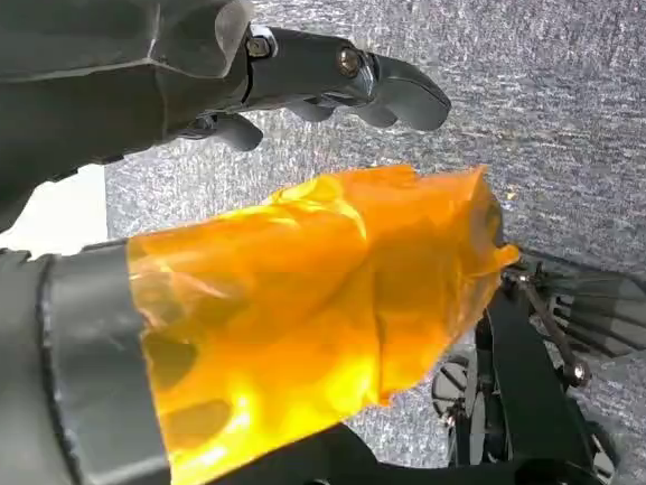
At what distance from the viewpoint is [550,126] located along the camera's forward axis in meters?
0.534

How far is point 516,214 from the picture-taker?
0.579 metres

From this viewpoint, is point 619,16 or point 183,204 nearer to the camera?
point 619,16

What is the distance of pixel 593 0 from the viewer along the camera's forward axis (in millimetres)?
483

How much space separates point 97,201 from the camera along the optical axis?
4.161 feet

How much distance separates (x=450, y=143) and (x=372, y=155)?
0.401ft

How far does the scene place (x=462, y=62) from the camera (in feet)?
1.914

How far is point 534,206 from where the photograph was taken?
0.563 meters

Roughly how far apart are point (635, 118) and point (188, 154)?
76.6 cm

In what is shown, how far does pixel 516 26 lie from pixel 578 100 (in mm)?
109

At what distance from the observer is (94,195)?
4.141 feet

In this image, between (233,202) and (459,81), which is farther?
(233,202)

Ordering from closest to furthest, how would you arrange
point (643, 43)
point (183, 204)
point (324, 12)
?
1. point (643, 43)
2. point (324, 12)
3. point (183, 204)

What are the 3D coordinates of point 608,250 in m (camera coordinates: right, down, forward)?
(0.311, 0.008, 0.522)

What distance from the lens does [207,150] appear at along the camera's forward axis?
0.928m

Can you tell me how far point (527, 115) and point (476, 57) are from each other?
0.095 meters

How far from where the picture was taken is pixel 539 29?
1.709 ft

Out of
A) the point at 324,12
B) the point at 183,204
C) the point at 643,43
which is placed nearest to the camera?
the point at 643,43

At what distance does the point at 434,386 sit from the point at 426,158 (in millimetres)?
329

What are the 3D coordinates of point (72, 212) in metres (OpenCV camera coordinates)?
(-0.659, -0.080, 1.249)

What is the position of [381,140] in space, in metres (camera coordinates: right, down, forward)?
(0.082, -0.145, 0.682)

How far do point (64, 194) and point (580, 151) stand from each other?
1183 mm

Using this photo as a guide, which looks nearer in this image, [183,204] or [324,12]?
[324,12]
